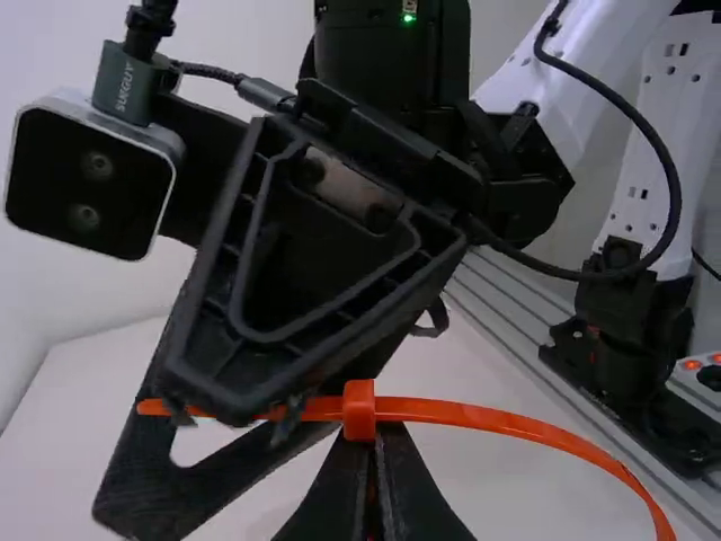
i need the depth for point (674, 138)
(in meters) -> Somewhere near 0.33m.
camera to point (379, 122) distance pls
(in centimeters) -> Its depth is about 13cm.
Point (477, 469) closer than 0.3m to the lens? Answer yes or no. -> no
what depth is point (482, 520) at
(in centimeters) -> 40cm.
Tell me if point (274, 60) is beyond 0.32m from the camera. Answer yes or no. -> yes
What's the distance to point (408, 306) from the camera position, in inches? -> 4in, roughly.
